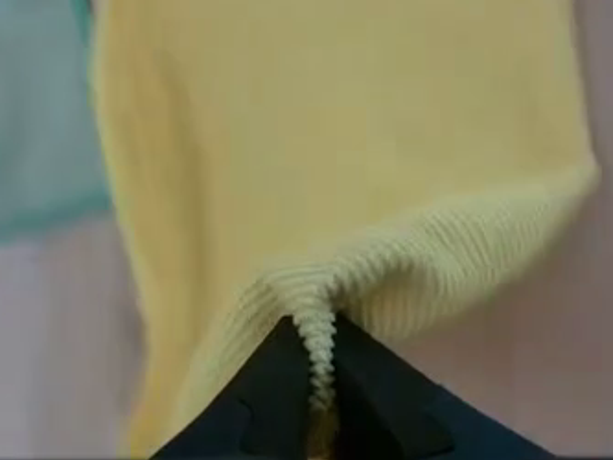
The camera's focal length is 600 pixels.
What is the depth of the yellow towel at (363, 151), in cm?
17.2
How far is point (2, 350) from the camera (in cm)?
24.4
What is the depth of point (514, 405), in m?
0.15
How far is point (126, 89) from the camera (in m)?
0.20
